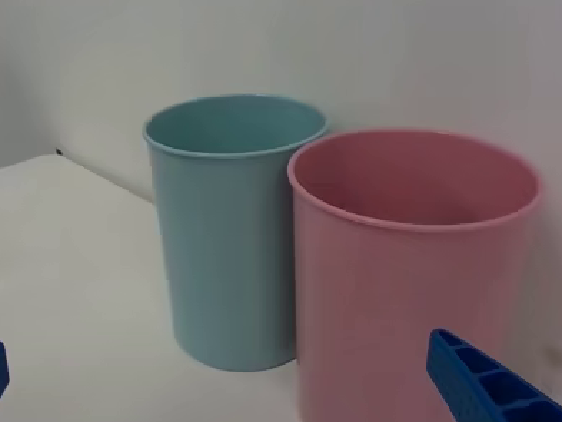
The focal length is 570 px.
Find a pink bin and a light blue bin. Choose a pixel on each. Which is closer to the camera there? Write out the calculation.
Pink bin: at (412, 296), depth ≈ 34.0 cm
Light blue bin: at (236, 225), depth ≈ 45.5 cm
Depths: 34.0 < 45.5
Closer: pink bin
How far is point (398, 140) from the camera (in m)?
0.449
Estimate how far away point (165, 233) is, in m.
0.514
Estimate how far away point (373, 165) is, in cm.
45.8
